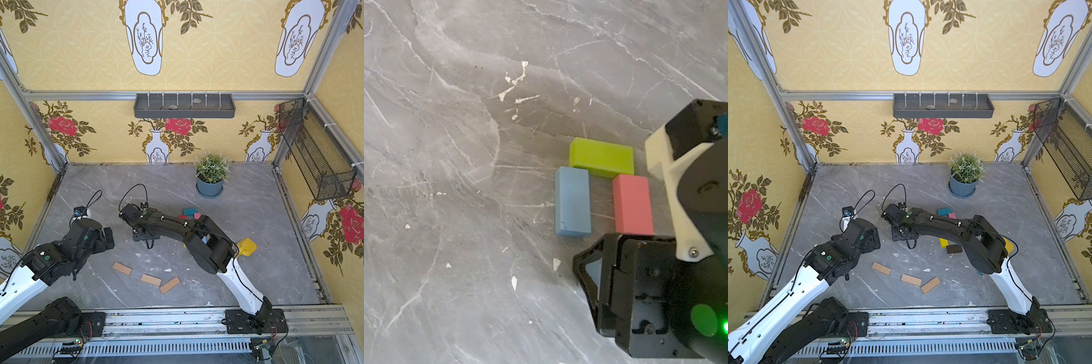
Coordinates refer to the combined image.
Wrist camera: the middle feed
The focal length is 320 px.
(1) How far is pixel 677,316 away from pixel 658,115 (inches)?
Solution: 10.3 inches
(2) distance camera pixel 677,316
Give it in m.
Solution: 0.194 meters
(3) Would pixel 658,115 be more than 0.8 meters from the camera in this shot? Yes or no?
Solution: no
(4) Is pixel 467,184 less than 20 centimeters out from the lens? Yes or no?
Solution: no
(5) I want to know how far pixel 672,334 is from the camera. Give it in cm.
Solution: 19.7 centimeters
